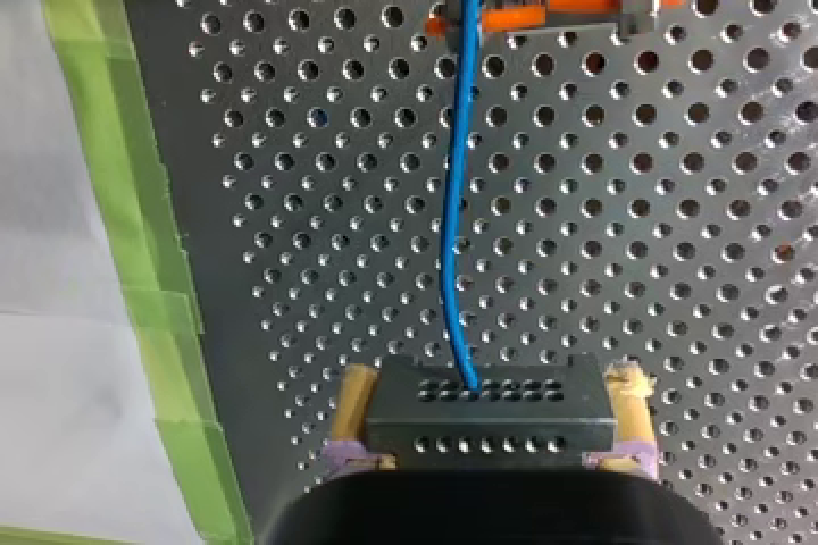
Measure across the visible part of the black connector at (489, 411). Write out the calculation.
True size ≈ 4.1 cm
Endpoints: (364, 413), (609, 410)
Size in the image = √((609 − 364)² + (413 − 410)²) = 245 px
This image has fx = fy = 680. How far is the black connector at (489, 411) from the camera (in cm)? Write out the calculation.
Distance = focal length × true size ÷ size in the image = 680 × 4.1 ÷ 245 = 11.4 cm
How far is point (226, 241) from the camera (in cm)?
34.1
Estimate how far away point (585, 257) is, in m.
0.309
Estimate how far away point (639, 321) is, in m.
0.320
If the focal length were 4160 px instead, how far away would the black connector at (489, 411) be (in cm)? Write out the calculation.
Distance = focal length × true size ÷ size in the image = 4160 × 4.1 ÷ 245 = 69.6 cm
